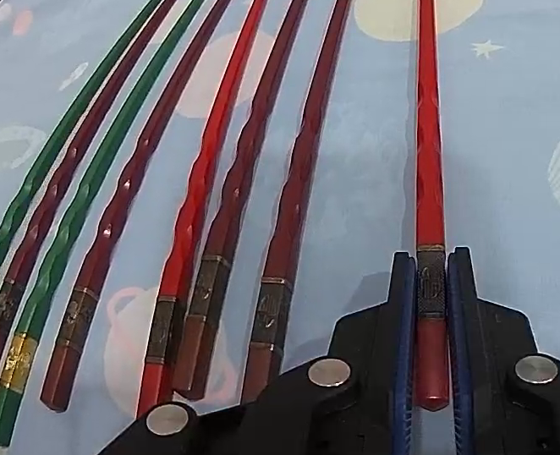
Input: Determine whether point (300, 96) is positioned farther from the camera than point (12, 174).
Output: No
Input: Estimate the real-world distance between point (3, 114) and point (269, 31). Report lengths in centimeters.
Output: About 16.0 cm
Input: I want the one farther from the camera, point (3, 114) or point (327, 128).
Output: Point (3, 114)
